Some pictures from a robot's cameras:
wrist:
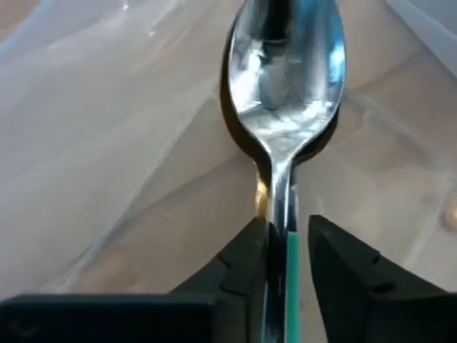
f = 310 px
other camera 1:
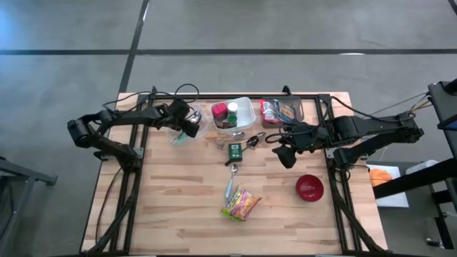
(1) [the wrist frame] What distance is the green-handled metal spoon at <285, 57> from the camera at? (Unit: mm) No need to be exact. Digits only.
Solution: 105
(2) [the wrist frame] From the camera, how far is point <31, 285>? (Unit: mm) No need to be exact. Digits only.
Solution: 125
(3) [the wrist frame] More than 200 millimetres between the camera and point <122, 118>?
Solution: Nope
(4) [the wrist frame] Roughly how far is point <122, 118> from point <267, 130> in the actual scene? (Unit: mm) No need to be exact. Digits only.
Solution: 66
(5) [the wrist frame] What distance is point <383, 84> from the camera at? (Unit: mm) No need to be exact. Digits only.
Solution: 144
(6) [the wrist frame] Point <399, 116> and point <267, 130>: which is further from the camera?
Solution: point <399, 116>
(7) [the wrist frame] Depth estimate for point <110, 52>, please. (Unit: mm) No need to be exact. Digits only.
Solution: 136
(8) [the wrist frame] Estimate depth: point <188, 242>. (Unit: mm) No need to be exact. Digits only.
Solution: 130
